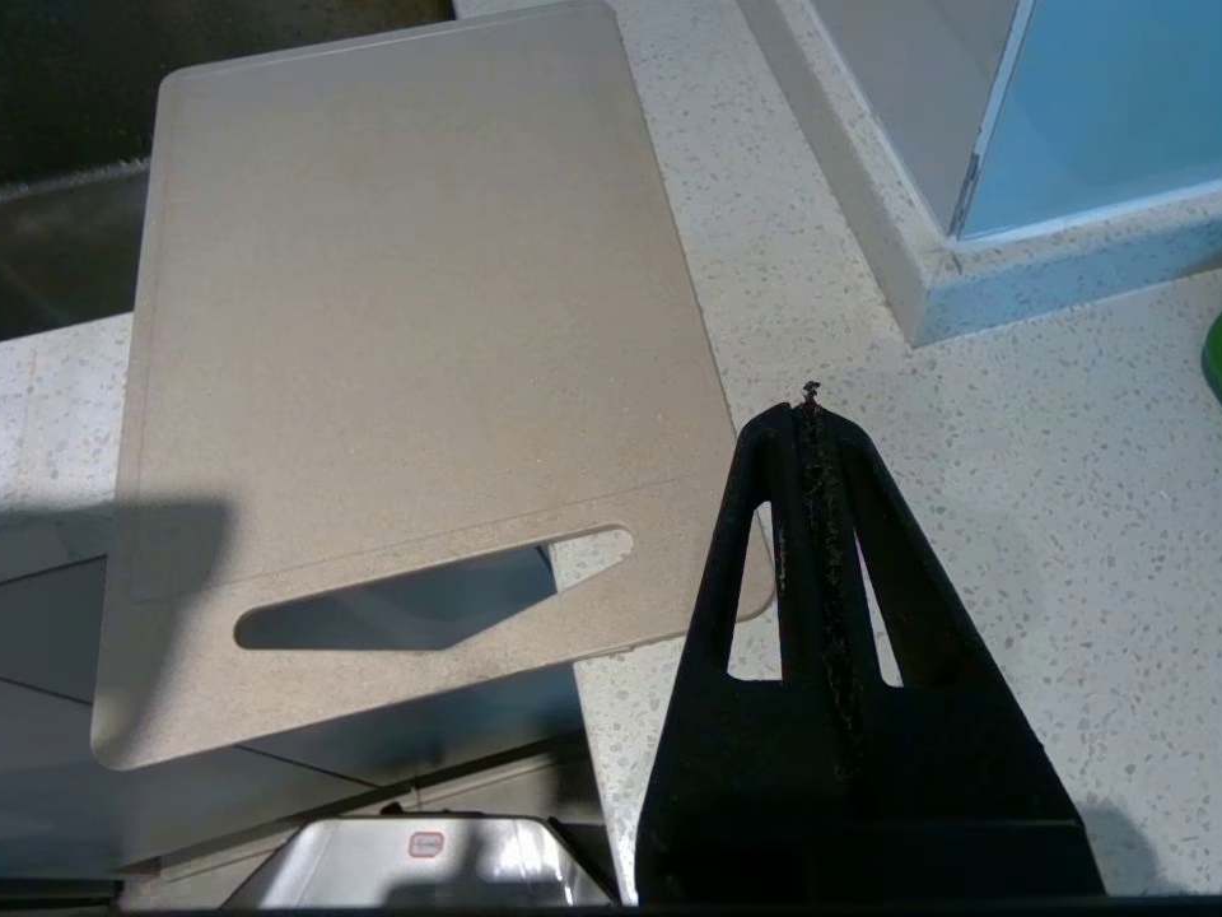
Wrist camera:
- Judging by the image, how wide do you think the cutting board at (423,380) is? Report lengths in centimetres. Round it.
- About 26 cm across.
